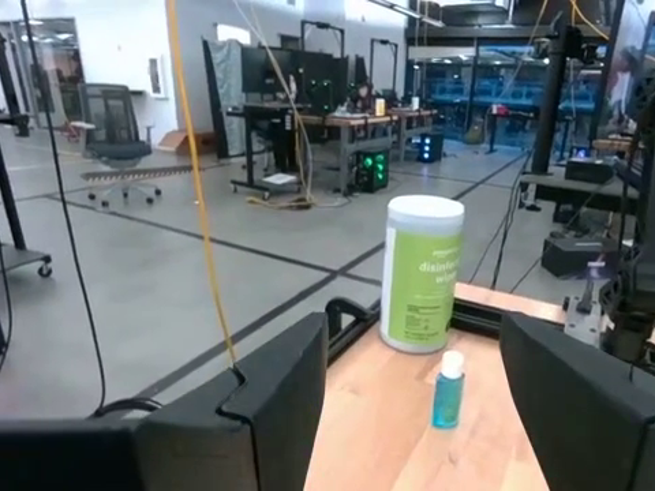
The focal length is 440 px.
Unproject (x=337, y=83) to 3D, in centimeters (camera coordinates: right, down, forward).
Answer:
(13.1, -183.1, 503.1)

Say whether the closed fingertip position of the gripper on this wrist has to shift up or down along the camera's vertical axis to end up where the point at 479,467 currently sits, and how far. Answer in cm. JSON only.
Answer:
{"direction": "down", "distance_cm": 20.9}

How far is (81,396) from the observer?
1.847m

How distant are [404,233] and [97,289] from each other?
2622 mm

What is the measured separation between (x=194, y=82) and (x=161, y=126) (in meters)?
0.703

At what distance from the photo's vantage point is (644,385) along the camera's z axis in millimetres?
62

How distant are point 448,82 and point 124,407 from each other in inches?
214.32

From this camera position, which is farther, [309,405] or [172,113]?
[172,113]

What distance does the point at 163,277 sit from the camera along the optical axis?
9.551ft

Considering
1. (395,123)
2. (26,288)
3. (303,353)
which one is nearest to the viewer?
(303,353)

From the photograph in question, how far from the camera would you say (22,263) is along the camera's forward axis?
9.213ft

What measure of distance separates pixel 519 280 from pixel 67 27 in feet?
18.177

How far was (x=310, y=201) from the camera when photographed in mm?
4458

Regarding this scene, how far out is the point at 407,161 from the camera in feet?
20.086

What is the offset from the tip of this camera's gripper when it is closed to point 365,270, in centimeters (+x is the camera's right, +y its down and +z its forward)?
(24.2, 15.1, 289.0)

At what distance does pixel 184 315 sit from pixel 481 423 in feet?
7.152

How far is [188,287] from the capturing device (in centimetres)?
278.4

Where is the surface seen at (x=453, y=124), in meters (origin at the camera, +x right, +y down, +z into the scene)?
(1.698, -1.616, 5.785)

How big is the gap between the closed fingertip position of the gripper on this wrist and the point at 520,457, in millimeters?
437

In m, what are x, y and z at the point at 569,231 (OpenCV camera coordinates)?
(2.123, -0.127, 3.668)

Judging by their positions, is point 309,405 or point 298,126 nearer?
point 309,405

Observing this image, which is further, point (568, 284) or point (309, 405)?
point (568, 284)

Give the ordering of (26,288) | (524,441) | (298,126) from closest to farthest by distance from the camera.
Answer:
(524,441) → (26,288) → (298,126)

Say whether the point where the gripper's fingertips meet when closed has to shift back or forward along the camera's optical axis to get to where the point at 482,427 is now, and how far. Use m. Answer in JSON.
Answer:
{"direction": "forward", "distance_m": 0.381}

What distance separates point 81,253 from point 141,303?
100.5 cm

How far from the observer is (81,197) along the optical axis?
461.6 centimetres

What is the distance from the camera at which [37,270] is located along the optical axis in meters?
2.979
